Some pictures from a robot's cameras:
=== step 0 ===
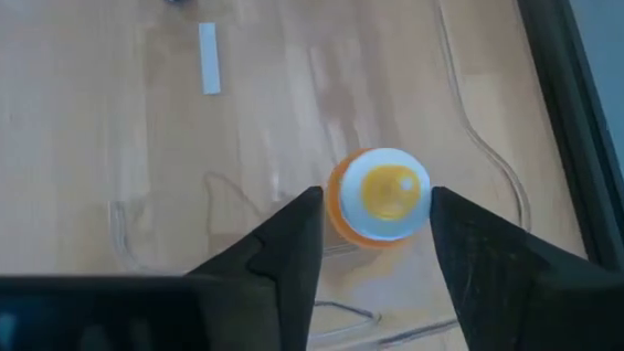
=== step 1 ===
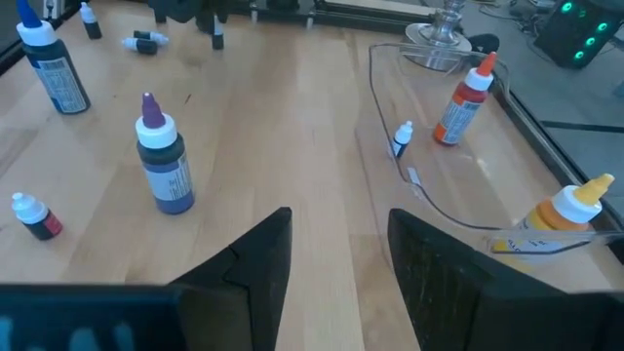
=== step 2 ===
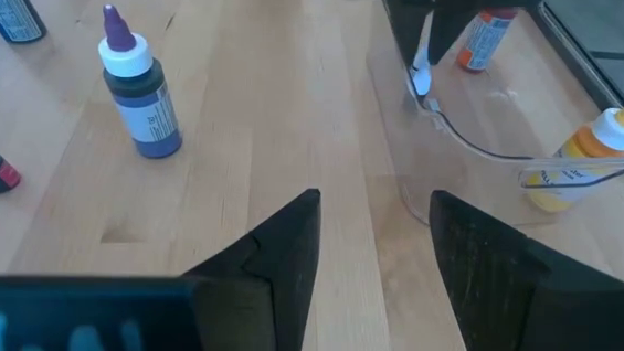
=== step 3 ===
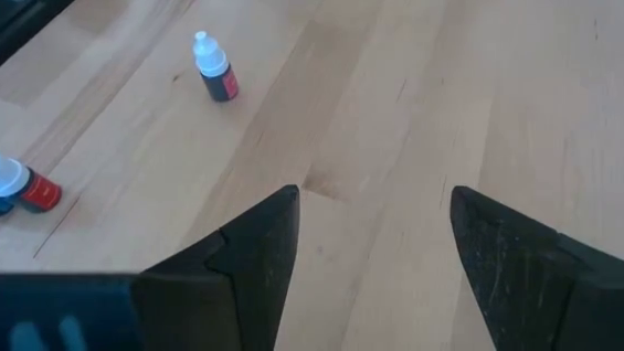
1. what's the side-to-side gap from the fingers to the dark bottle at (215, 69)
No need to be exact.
Left: 8 centimetres.
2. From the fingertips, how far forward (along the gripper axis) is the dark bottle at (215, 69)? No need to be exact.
About 11 centimetres.
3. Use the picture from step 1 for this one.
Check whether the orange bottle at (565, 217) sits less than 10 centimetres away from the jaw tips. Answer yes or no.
No.
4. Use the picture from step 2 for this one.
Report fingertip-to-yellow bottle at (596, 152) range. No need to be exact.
About 22 centimetres.
